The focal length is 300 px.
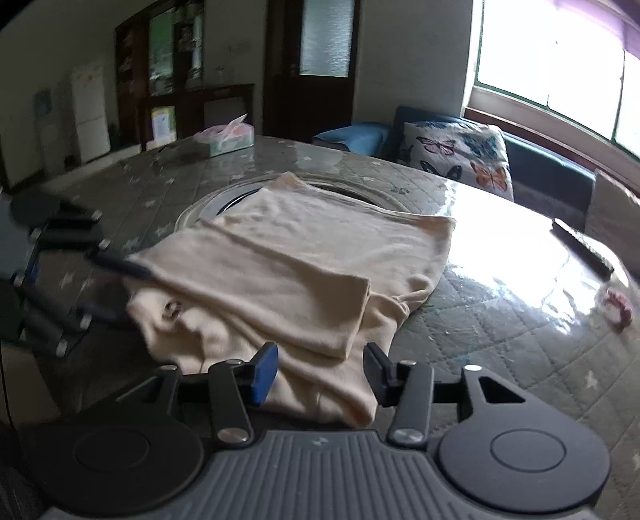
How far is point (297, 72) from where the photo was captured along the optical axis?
2253mm

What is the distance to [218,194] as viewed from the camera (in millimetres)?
443

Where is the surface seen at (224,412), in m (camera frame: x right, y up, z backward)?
(-0.024, -0.034, -0.066)

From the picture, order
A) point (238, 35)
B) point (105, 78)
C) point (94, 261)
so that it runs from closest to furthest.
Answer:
point (94, 261) → point (238, 35) → point (105, 78)

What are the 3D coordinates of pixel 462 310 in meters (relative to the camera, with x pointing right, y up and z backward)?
(0.139, -0.032, -0.264)

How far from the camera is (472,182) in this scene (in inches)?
52.99

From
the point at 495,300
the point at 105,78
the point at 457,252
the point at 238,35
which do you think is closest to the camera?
the point at 495,300

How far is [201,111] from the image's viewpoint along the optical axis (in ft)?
8.69

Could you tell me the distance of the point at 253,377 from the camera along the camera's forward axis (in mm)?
92

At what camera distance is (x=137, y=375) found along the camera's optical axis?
18.4cm

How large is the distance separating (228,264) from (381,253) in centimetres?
16.5

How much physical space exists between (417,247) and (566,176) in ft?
5.87

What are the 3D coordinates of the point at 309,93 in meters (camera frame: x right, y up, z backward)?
(-0.087, 1.600, -2.247)

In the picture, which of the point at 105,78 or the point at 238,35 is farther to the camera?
the point at 105,78

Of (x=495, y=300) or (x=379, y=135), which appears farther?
(x=379, y=135)

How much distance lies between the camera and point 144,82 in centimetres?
319.6

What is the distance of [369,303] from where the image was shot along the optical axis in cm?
23.5

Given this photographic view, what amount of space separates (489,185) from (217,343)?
158.2cm

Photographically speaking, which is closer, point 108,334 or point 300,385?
point 300,385

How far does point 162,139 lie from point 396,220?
4.37 meters

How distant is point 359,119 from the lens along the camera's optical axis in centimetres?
198.5

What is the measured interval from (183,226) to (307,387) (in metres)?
0.28

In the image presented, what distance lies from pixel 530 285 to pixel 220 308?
35.0 centimetres
